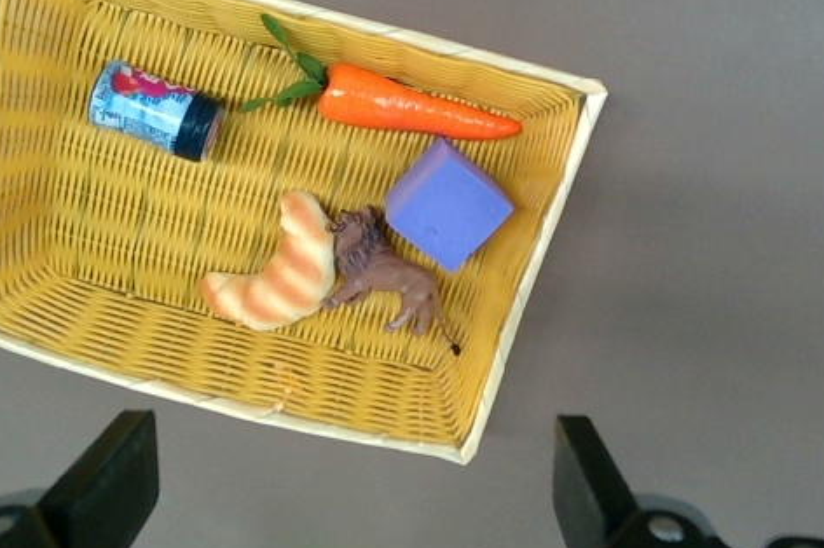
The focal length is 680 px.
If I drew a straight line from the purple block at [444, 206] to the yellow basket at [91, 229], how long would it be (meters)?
about 0.277 metres
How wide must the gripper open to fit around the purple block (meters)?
about 0.070 metres
